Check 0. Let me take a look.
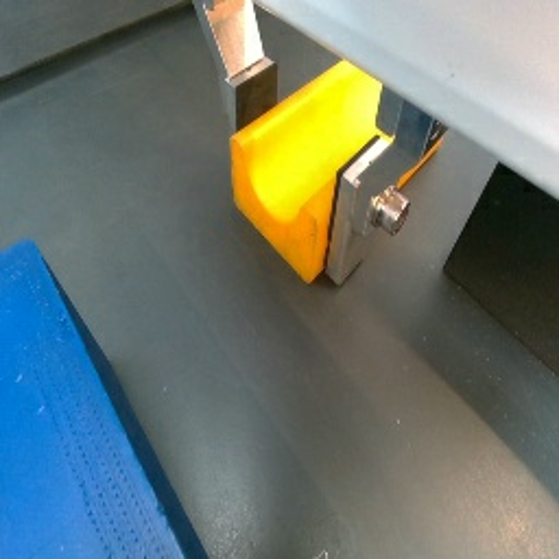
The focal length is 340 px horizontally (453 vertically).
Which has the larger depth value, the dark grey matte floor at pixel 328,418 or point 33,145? point 33,145
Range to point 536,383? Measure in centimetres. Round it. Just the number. 12
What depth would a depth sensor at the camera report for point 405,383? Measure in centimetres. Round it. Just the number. 12
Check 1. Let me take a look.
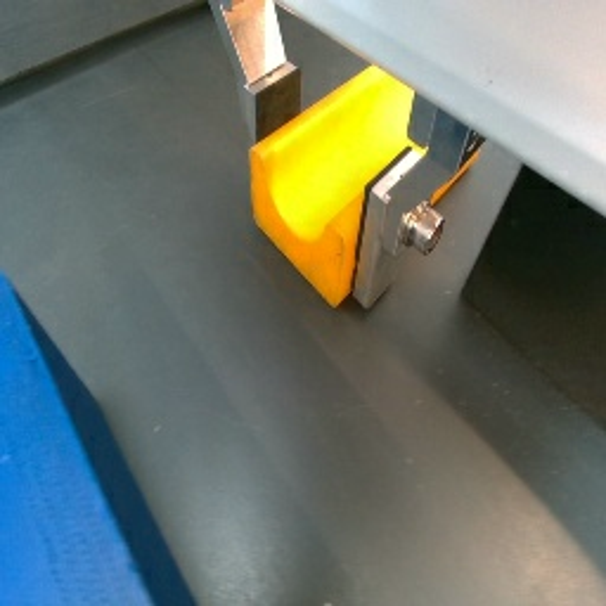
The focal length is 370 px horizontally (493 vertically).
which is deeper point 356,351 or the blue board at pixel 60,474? point 356,351
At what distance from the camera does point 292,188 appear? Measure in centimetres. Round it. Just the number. 14
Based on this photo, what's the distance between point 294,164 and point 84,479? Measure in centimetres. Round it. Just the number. 11
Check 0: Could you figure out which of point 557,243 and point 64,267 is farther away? point 64,267
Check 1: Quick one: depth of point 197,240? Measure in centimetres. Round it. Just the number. 15
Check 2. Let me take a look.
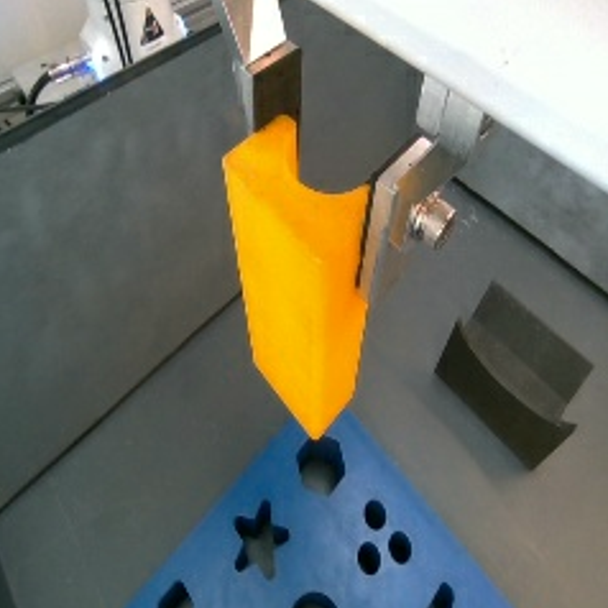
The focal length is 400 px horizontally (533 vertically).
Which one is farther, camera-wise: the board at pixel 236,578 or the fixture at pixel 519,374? fixture
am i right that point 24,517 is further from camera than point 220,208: no
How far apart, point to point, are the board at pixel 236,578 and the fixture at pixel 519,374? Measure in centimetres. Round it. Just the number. 34
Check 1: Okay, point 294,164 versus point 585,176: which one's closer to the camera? point 585,176
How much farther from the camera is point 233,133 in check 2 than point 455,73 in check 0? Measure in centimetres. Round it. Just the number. 41
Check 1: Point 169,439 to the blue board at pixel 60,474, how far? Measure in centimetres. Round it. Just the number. 6
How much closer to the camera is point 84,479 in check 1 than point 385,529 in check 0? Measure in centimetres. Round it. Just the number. 4
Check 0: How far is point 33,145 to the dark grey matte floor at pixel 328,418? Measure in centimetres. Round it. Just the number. 17
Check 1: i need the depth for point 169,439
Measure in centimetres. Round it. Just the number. 12
